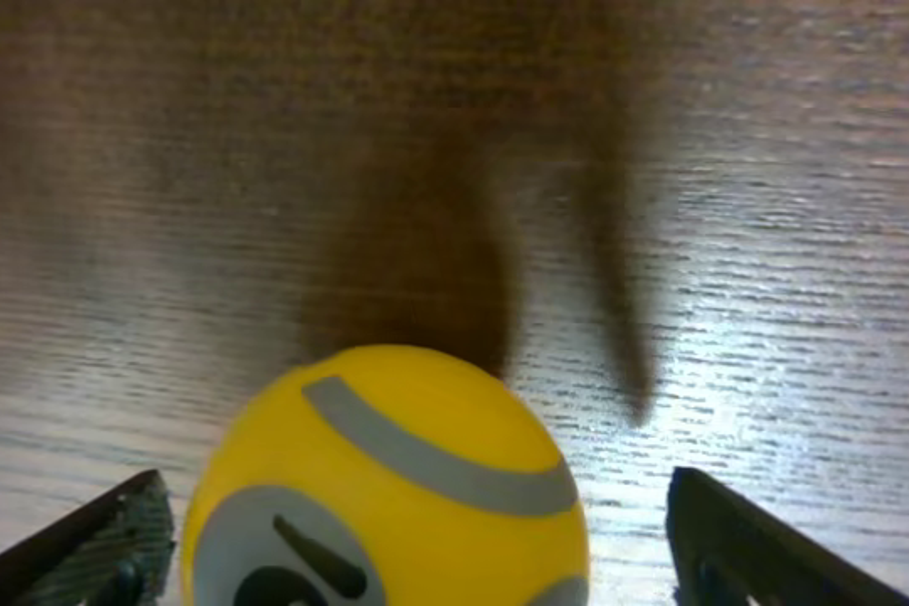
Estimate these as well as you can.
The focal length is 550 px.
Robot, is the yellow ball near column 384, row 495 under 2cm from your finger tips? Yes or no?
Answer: no
